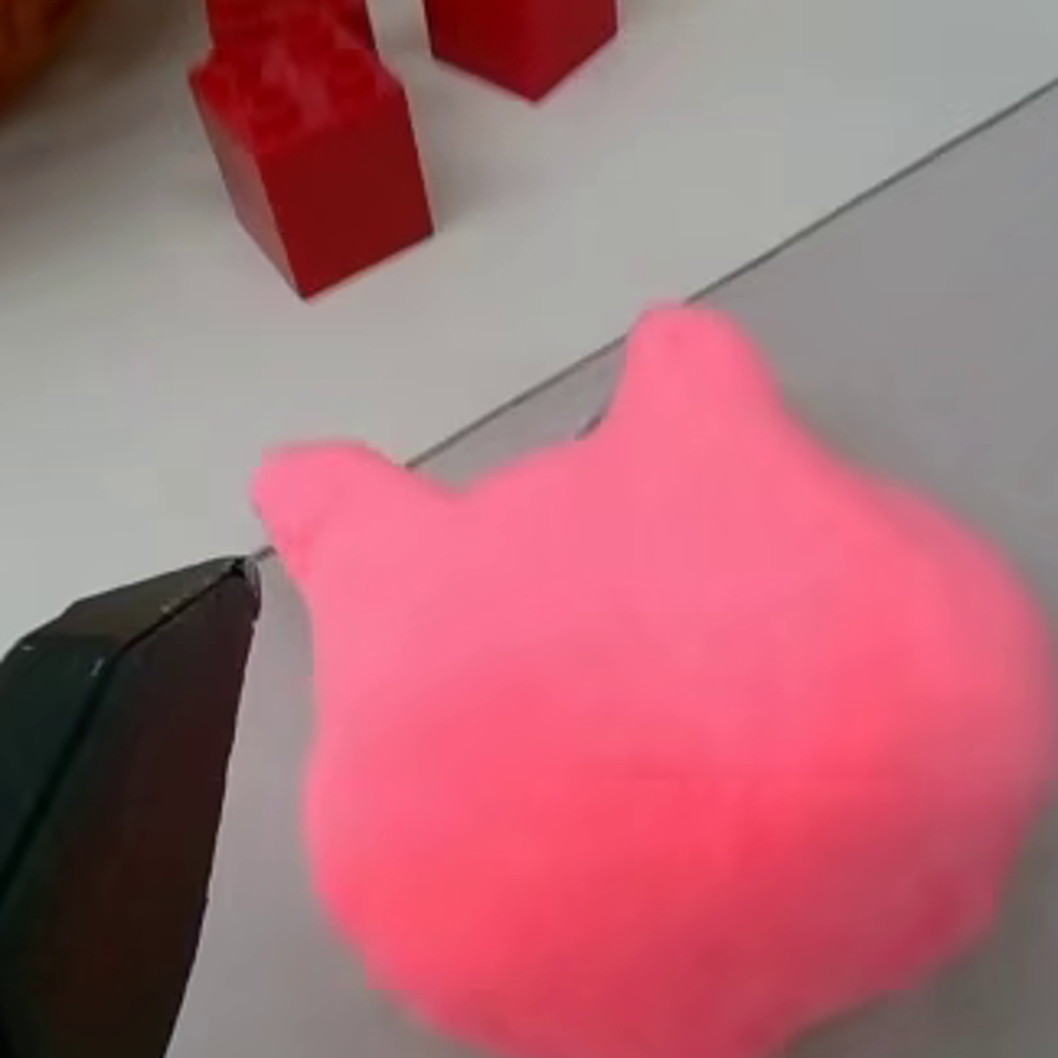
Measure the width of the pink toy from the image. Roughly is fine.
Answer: 0.09 m.
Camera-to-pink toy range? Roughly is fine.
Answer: 0.14 m.
